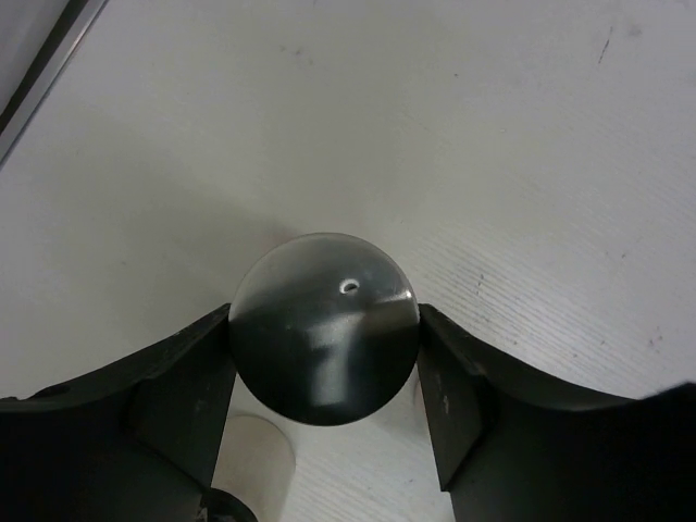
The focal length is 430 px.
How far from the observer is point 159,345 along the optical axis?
10.5 cm

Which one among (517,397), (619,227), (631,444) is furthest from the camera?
(619,227)

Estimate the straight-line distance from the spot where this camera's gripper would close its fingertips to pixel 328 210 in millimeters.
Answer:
136

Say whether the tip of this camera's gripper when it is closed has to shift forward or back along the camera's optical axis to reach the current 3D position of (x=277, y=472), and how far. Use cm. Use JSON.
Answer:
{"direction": "forward", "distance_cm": 9.2}

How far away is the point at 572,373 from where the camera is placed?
0.27 m

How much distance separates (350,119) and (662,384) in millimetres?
267

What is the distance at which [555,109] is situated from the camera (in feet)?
0.90

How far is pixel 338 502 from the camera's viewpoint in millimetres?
274

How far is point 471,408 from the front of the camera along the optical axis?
0.08 meters

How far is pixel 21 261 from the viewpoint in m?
0.28

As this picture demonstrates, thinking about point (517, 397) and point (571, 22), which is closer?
point (517, 397)

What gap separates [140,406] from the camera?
3.12 inches

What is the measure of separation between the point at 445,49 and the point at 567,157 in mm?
106

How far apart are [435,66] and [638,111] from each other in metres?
0.14

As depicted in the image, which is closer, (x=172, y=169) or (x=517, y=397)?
(x=517, y=397)

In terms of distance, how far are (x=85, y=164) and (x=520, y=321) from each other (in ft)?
0.99

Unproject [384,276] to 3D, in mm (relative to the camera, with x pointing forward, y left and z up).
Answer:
(126, -13, -3)

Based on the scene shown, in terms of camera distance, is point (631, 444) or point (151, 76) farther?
point (151, 76)

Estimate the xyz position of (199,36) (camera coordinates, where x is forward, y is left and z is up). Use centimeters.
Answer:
(27.6, 9.2, 15.1)

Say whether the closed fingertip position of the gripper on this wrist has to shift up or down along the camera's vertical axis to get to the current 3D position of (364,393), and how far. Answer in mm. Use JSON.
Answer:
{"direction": "down", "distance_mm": 21}

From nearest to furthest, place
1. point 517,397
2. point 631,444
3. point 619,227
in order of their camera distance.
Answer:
1. point 631,444
2. point 517,397
3. point 619,227

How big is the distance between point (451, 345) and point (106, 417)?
0.07 metres

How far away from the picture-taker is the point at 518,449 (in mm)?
60

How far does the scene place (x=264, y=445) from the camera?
0.24 m

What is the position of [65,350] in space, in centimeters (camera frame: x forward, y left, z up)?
(27.6, 18.0, -5.5)

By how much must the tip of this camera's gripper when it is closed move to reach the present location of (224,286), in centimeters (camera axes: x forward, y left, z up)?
(12.5, 7.0, 0.4)

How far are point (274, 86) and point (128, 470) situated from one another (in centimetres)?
25.3
